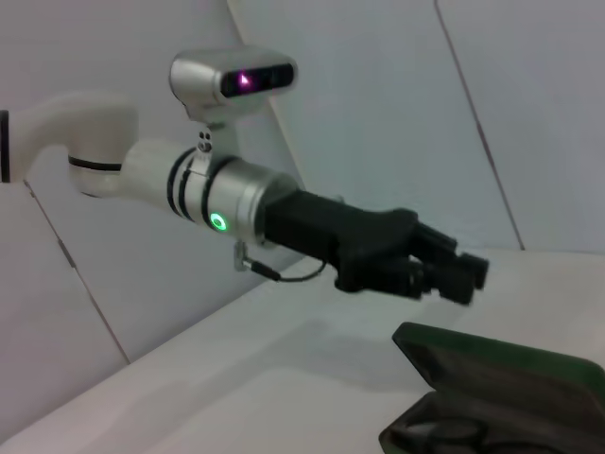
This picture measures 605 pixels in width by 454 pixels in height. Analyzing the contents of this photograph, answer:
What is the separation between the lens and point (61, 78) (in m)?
0.819

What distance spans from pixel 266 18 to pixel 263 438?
2.066 feet

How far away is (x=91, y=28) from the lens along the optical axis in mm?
834

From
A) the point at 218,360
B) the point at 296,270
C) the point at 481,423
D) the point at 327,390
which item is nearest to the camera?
the point at 481,423

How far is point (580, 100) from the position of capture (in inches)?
20.25

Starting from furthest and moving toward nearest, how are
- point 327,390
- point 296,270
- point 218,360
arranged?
point 296,270, point 218,360, point 327,390

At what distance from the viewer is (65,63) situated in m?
0.821

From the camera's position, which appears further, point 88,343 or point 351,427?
point 88,343

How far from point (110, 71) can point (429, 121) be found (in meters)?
0.481

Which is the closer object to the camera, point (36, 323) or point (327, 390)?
point (327, 390)

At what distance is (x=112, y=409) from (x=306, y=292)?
0.294 m

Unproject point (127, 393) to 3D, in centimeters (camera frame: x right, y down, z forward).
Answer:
(-23.4, 21.3, 74.3)

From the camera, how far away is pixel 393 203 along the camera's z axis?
2.670 ft

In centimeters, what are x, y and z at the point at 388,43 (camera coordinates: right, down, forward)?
(9.4, -21.7, 67.6)

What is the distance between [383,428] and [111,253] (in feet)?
1.842

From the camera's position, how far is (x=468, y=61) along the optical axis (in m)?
0.592

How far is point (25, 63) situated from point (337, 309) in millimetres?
544

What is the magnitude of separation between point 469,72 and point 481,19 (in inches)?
2.17

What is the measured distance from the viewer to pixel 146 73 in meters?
0.877

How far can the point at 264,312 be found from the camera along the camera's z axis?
81.9cm

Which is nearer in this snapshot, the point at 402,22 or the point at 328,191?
the point at 402,22

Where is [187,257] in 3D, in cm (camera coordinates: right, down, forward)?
(-19.4, 4.7, 91.7)

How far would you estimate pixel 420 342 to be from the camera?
39.0 cm
